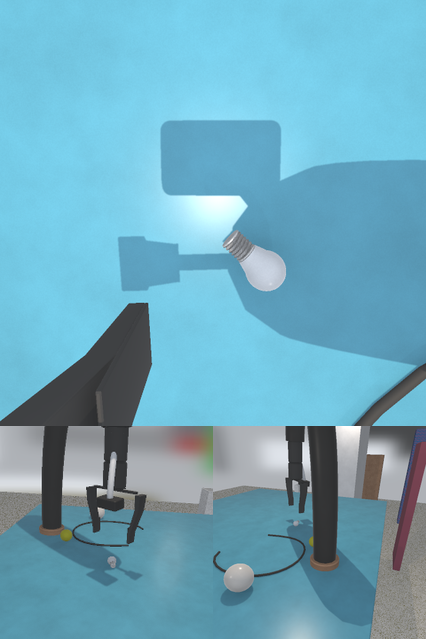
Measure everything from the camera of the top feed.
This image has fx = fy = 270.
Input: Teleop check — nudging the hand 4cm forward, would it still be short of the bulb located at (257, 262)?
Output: yes
